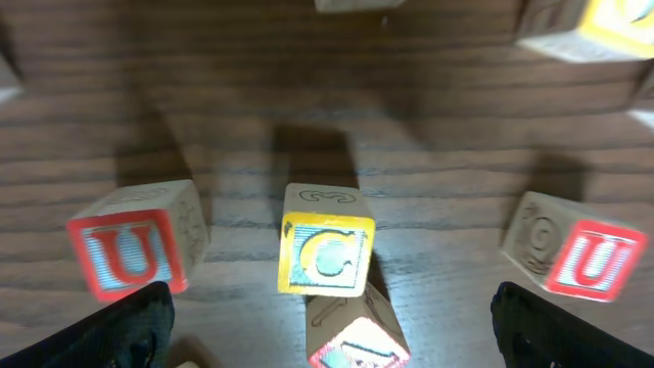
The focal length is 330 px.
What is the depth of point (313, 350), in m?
0.123
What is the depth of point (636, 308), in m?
0.168
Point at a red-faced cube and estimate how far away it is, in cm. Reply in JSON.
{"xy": [139, 236], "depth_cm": 10.1}
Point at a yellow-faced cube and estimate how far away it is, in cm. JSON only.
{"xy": [328, 223], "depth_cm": 10.5}
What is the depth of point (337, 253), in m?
0.109
